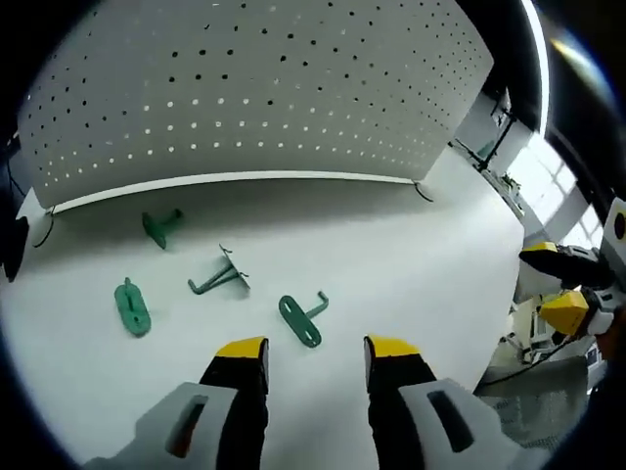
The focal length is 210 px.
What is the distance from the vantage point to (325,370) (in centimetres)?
13.8

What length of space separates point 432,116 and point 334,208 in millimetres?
245

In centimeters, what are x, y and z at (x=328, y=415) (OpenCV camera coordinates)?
(1.0, 13.0, 11.4)

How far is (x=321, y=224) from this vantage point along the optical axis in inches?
9.27

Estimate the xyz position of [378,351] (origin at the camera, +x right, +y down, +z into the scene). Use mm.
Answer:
(30, 51, 84)

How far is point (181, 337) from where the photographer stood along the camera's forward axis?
118mm

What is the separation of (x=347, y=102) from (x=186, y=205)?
0.220 m

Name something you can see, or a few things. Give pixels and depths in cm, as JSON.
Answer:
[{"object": "white perforated mounting plate", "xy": [245, 88], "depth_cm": 15.2}, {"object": "white table", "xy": [421, 263], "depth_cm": 25.2}]

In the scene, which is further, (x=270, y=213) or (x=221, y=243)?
(x=270, y=213)

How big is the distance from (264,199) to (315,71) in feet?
0.514

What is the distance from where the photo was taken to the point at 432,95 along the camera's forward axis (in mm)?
224

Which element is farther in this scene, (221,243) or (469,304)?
(469,304)

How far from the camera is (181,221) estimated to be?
0.177 metres

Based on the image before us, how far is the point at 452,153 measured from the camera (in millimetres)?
1132

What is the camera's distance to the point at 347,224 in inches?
9.83

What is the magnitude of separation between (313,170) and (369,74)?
156 mm

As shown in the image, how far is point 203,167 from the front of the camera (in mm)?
205

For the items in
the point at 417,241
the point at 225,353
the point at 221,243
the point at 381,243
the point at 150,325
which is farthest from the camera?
the point at 417,241
